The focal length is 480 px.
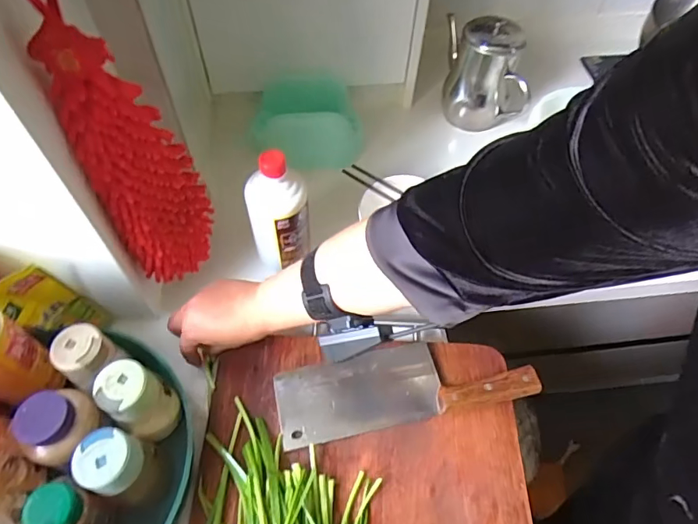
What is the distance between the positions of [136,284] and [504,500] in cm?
48.2

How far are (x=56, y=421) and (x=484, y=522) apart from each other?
0.423 meters

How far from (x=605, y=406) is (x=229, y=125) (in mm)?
1182

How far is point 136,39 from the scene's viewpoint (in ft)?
1.717

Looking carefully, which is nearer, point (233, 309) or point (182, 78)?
point (233, 309)

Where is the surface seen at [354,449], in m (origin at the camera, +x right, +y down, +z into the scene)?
(0.006, 0.204, 0.524)

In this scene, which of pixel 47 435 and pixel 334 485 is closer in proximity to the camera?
pixel 47 435

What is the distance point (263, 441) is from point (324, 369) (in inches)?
4.03

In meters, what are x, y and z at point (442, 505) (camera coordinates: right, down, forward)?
(0.097, 0.252, 0.499)

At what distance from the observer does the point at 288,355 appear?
0.582 metres

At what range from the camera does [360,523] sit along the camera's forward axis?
1.576 feet

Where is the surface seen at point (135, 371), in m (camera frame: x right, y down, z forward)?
(-0.204, 0.104, 0.454)

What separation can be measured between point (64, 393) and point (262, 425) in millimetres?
201

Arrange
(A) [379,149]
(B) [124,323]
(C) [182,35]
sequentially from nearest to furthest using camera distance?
(B) [124,323]
(C) [182,35]
(A) [379,149]

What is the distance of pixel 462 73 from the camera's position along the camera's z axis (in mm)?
783

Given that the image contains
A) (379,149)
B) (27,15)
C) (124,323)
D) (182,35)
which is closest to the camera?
(27,15)

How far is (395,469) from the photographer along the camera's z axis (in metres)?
0.516

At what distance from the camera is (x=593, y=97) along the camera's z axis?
24.9 cm

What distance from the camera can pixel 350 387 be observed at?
1.834 ft

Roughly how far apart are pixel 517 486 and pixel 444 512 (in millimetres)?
86

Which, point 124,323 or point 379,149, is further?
point 379,149

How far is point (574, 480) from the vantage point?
1.225 metres

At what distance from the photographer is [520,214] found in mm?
288
